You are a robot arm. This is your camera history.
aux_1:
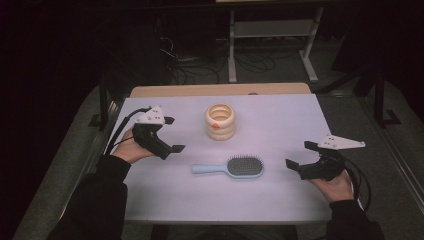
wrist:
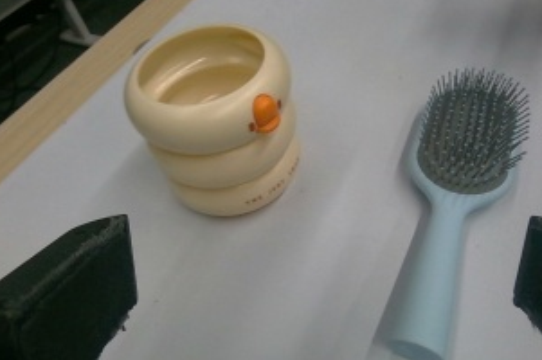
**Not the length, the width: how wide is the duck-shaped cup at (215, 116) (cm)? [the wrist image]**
I'd estimate 9.6 centimeters.

